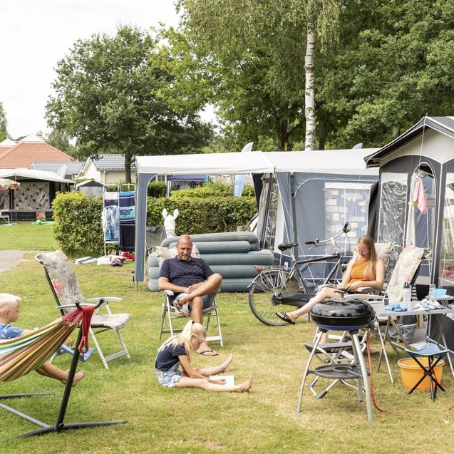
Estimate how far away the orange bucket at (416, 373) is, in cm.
568.0
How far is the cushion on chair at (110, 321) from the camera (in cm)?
656.6
